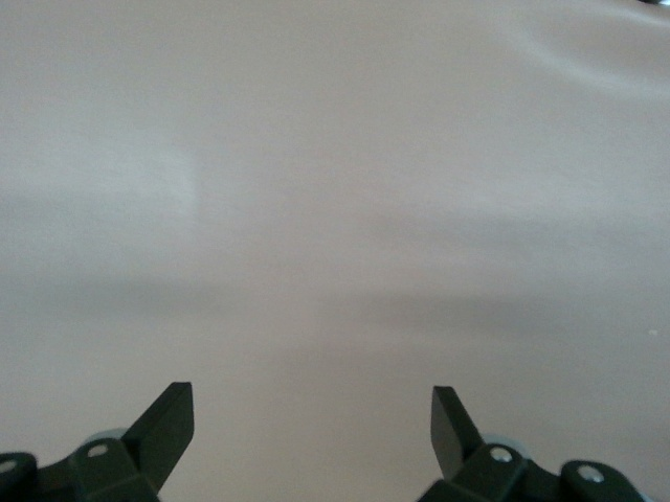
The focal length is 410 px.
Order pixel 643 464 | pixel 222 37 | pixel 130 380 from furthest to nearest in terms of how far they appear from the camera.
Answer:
pixel 643 464 → pixel 130 380 → pixel 222 37

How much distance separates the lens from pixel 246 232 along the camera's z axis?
398 mm

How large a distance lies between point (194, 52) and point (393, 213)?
241mm

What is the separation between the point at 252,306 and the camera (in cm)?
40.6

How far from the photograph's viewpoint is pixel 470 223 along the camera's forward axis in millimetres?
405

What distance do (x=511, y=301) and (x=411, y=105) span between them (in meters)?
0.222

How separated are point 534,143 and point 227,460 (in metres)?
0.451

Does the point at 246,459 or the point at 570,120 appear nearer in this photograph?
the point at 570,120

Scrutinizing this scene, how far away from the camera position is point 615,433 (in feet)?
1.434

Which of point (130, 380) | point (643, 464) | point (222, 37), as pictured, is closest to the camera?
point (222, 37)

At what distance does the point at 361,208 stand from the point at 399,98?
111 millimetres

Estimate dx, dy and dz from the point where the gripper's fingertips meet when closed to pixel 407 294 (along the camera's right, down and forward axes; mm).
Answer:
(81, -23, 247)

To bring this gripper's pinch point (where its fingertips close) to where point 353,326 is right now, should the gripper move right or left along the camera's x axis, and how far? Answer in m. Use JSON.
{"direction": "right", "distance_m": 0.026}

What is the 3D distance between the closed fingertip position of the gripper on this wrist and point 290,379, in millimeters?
263

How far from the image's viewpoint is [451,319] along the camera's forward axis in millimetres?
416

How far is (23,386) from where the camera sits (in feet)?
1.333

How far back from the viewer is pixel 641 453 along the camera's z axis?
0.441m

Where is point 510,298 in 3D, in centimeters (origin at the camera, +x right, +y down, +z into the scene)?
(17.7, 4.4, 41.5)

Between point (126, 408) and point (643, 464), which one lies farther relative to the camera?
point (643, 464)

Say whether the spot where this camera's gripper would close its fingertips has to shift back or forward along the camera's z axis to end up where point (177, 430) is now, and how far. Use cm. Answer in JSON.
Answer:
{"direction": "back", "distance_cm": 2.8}

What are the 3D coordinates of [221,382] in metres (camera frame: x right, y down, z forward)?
(-0.120, 0.130, 0.414)

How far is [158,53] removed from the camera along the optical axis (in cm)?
37.5

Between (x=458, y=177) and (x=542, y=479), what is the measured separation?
33.2cm

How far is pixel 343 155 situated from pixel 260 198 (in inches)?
3.59

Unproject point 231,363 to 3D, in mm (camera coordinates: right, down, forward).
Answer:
(-108, 110, 412)

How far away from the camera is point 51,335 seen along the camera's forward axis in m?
0.402

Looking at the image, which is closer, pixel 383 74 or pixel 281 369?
pixel 383 74
